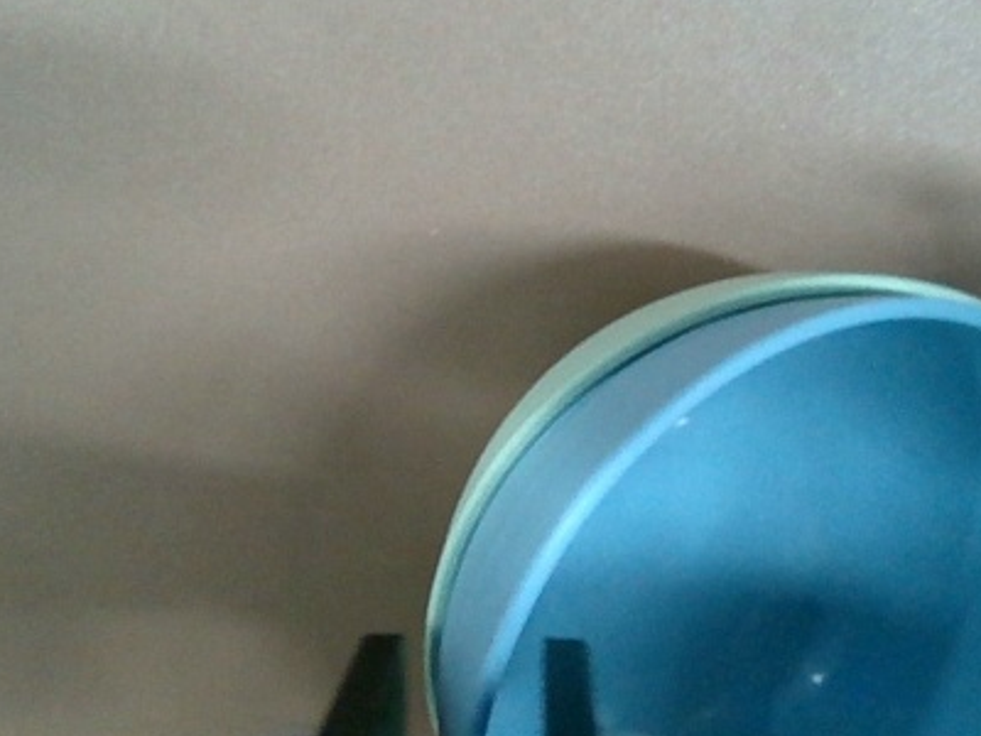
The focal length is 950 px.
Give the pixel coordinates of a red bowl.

not in the image

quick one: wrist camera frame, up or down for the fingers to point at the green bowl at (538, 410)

up

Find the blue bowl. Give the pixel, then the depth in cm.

(844, 580), 21 centimeters

